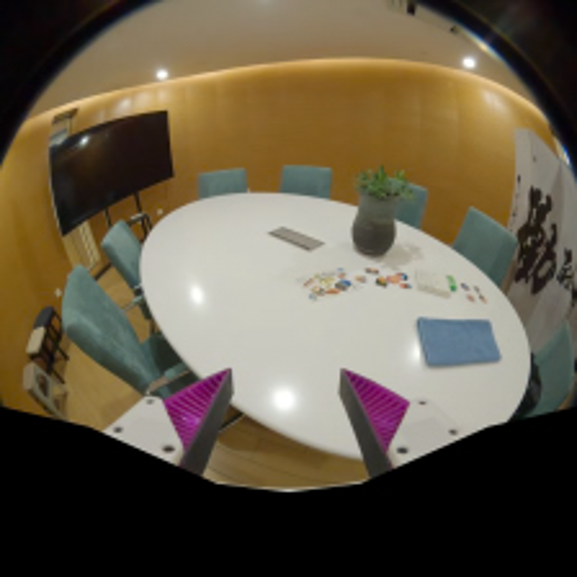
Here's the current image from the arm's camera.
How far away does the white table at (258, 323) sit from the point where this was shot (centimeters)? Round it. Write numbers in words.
sixty-eight centimetres
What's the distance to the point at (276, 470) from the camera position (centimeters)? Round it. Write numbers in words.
ninety-one centimetres
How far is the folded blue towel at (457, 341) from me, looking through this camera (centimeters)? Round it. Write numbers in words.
fifty-four centimetres
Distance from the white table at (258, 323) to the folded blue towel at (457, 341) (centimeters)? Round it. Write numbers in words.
sixty-three centimetres
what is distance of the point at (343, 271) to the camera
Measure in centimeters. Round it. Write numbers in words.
eighty-nine centimetres
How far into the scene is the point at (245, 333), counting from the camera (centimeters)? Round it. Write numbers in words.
sixty-five centimetres
